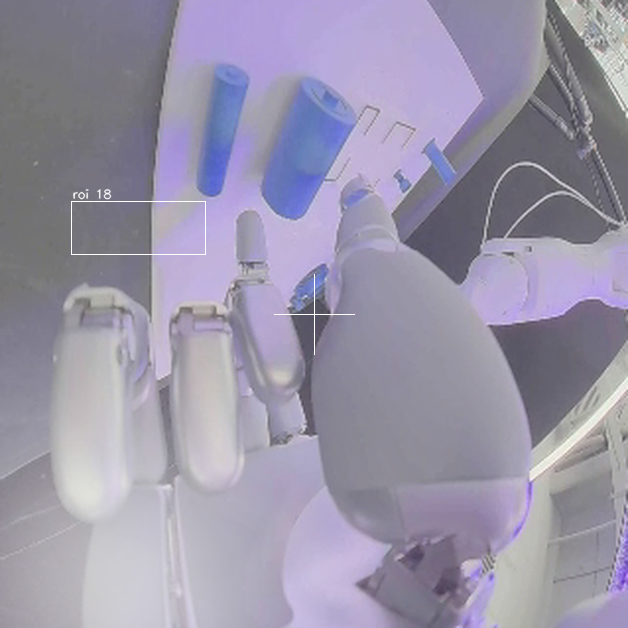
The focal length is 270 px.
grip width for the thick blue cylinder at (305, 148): 3.3 cm
